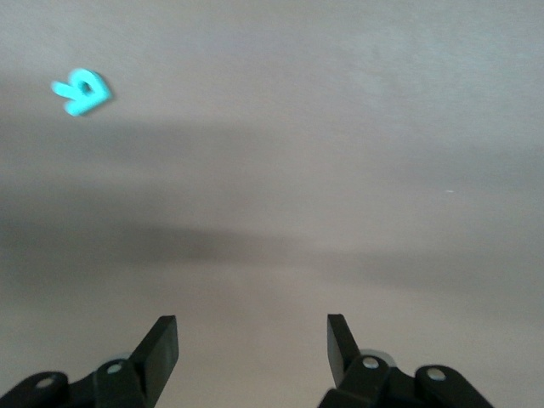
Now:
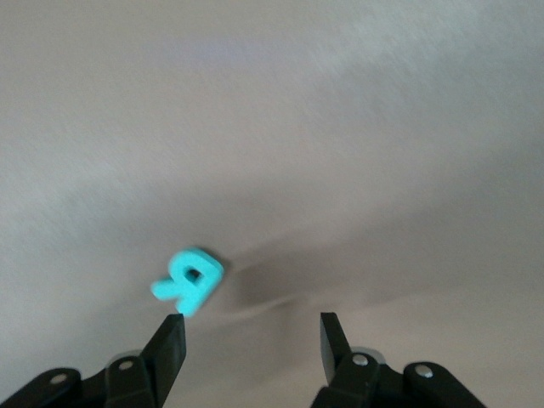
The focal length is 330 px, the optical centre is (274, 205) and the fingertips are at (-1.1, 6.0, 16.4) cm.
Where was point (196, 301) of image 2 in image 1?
[83, 106]
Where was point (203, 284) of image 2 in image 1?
[91, 97]
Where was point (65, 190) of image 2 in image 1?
out of view
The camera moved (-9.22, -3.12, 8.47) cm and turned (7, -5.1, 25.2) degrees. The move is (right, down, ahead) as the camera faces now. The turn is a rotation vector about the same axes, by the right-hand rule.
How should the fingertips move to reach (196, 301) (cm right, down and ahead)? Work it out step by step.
Same point in image 1: (83, 106)
Lens distortion: small
With the camera's turn undone = (83, 106) rotated by (-7, 5.1, -25.2) degrees = (108, 229)
Parallax in x = 108 - 196 = -88 px
Pixels from centre = 108 - 274 = -166 px
Depth = (focal length * move right - pixels from centre * move ahead) / parallax = (330 * (-9.22) - (-166) * 8.47) / (-88) = (-3042.6 - (-1406.02)) / (-88) = -1636.58 / (-88) = 18.6 cm
Right of the camera = (x - centre x) * depth / focal length = (196 - 274) * 18.6 / 330 = -4.4 cm
Down from the camera = (y - centre y) * depth / focal length = (301 - 205) * 18.6 / 330 = 5.4 cm
From the fingertips = (right, down, depth) - fingertips = (-4.4, 5.4, 18.6) - (-1.1, 6.0, 16.4) = (-3.3, -0.6, 2.2) cm
Between the fingers? no
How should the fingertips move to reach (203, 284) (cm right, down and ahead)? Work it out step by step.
Same point in image 1: (91, 97)
Lens distortion: small
With the camera's turn undone = (91, 97) rotated by (-7, 5.1, -25.2) degrees = (112, 218)
Parallax in x = 112 - 203 = -91 px
Pixels from centre = 112 - 274 = -162 px
Depth = (focal length * move right - pixels from centre * move ahead) / parallax = (330 * (-9.22) - (-162) * 8.47) / (-91) = (-3042.6 - (-1372.14)) / (-91) = -1670.46 / (-91) = 18.4 cm
Right of the camera = (x - centre x) * depth / focal length = (203 - 274) * 18.4 / 330 = -4.0 cm
Down from the camera = (y - centre y) * depth / focal length = (284 - 205) * 18.4 / 330 = 4.4 cm
From the fingertips = (right, down, depth) - fingertips = (-4.0, 4.4, 18.4) - (-1.1, 6.0, 16.4) = (-2.9, -1.6, 2.0) cm
Between the fingers? no
